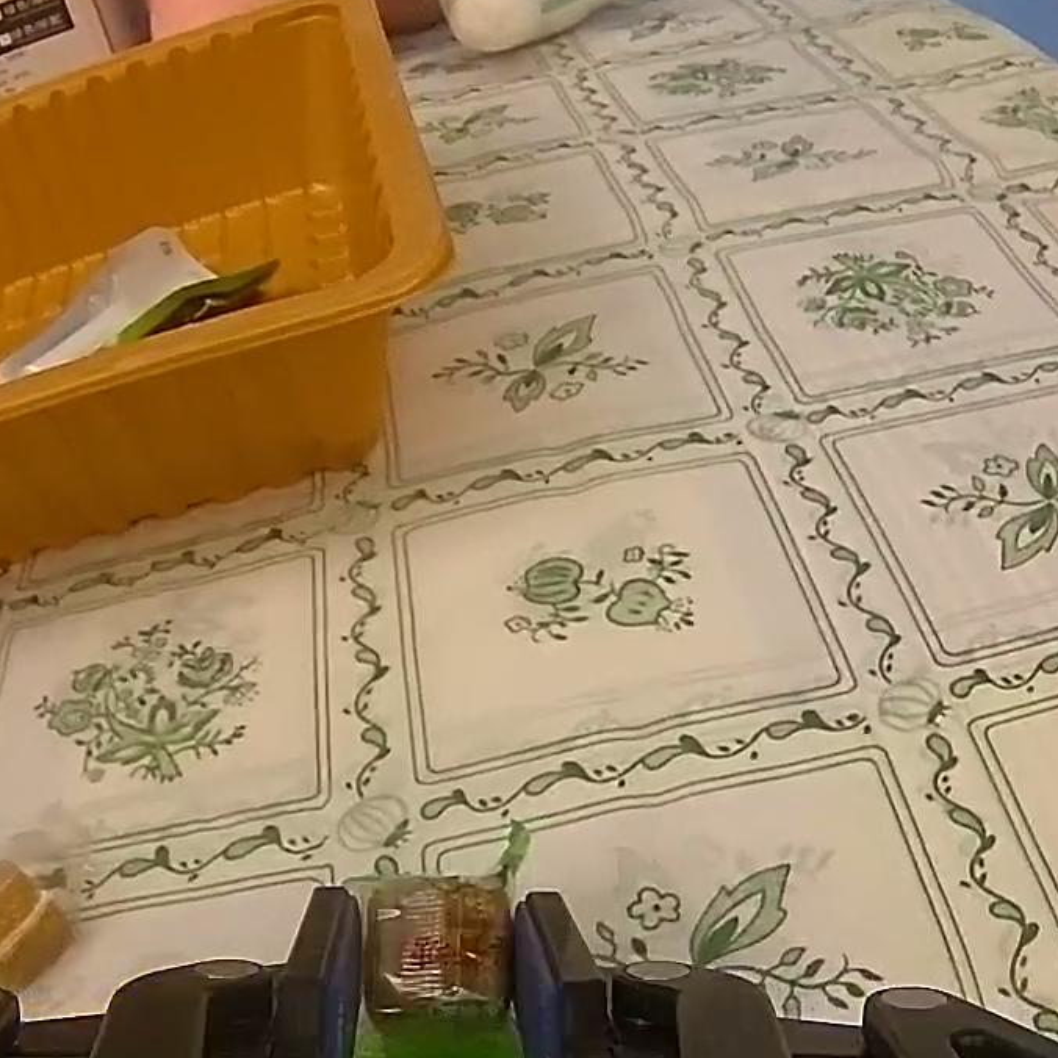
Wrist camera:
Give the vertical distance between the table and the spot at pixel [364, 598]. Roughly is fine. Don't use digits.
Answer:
Zero centimetres.
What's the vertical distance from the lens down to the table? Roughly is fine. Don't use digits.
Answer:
Seventeen centimetres.
